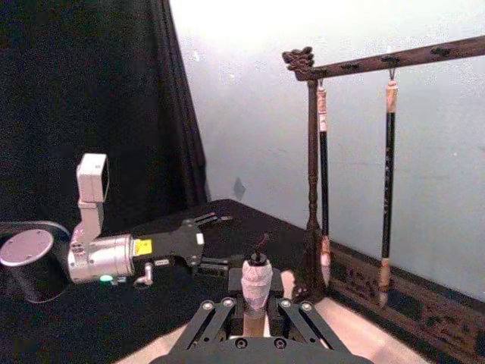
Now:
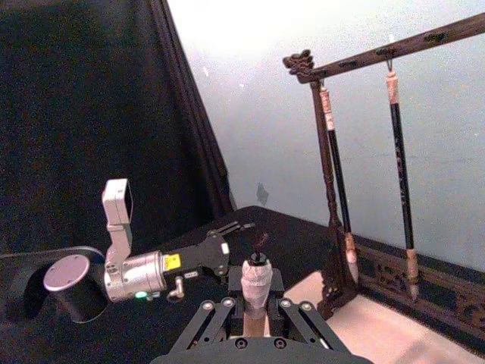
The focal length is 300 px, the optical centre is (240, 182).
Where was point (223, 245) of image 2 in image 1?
[199, 235]
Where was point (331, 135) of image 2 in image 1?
[322, 136]
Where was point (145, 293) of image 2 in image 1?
[110, 277]
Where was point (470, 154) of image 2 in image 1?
[448, 172]
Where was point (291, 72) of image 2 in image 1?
[289, 67]
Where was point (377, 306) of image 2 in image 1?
[343, 310]
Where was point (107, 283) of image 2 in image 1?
[71, 264]
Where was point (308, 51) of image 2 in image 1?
[309, 49]
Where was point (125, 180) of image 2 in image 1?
[104, 156]
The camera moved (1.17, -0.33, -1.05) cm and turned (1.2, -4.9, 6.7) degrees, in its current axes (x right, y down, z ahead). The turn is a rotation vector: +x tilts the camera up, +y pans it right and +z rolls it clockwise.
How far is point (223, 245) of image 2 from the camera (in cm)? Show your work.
In image 1: (199, 235)
Lens distortion: small
Without the rotation = (199, 235) rotated by (-1.2, 4.9, -6.7) degrees = (232, 244)
Shift in x = 232 - 223 = 9 px, too small to triangulate
Estimated depth ≈ 43.8 cm
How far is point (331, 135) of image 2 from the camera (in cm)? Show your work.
In image 1: (322, 136)
Lens distortion: small
Without the rotation = (322, 136) rotated by (-1.2, 4.9, -6.7) degrees = (344, 130)
Shift in x = 344 - 331 = 13 px
Pixels from centre = 344 - 240 = 104 px
Depth = (focal length × move right - pixels from centre × move ahead) / shift = (300 × 1.17 - 104 × (-1.05)) / 13 = (351 - (-109.2)) / 13 = 460.2 / 13 = 35.4 cm
